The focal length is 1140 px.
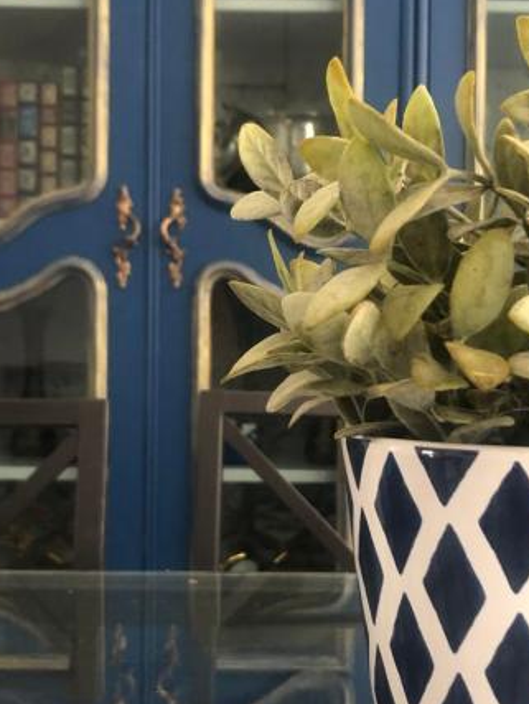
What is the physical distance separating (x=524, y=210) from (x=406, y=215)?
0.07 metres

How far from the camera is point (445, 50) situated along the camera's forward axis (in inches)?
70.7

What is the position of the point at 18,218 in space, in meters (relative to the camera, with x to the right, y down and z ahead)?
(-0.38, -0.21, 1.79)

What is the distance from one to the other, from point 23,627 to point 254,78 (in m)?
1.25

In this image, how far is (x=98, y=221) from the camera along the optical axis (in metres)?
1.79

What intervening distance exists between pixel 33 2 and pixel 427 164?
161 centimetres

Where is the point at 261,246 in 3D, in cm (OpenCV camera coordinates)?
(-1, -16, 178)

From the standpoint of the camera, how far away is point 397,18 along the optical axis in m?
1.80

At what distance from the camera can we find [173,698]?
62 centimetres

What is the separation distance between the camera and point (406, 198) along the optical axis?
35 centimetres

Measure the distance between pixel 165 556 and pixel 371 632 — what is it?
1.40 meters

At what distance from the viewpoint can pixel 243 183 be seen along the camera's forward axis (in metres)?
1.79

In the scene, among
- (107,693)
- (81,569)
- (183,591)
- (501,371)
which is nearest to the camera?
(501,371)

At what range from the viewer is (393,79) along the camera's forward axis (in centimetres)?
180

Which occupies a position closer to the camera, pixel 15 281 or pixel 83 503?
pixel 83 503

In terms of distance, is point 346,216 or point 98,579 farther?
point 98,579

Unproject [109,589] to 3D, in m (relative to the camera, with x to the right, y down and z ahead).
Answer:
(-0.12, 0.19, 0.90)

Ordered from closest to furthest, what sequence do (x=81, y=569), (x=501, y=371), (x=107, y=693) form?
(x=501, y=371)
(x=107, y=693)
(x=81, y=569)

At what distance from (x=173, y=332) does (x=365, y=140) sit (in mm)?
1425

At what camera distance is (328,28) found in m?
1.84

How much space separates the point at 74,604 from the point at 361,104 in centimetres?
58

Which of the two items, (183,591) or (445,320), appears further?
(183,591)

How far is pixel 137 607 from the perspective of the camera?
2.74 ft
